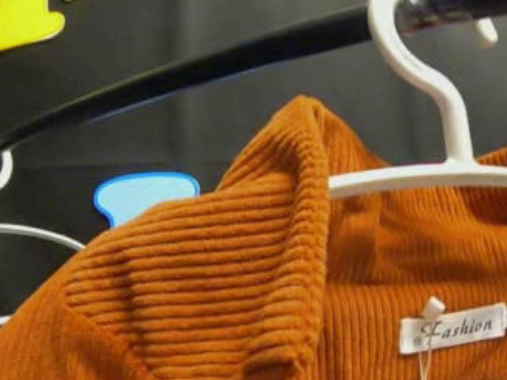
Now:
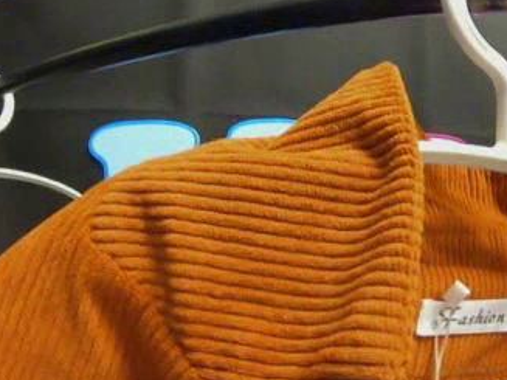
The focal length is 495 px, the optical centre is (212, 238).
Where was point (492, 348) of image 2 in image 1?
[484, 355]
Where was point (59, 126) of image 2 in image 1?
[62, 183]
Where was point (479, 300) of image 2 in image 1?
[460, 311]
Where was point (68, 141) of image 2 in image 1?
[72, 197]
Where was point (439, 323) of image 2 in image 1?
[422, 339]
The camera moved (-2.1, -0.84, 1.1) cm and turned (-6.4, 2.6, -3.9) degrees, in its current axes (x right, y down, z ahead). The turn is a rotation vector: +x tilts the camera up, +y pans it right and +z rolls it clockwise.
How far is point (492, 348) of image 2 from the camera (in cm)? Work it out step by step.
Same point in image 1: (484, 355)
Lens distortion: too large to triangulate
Depth ~ 19.5 cm
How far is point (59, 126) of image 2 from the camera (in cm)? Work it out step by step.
Same point in image 1: (62, 183)
Lens distortion: too large to triangulate
Depth ~ 71.7 cm
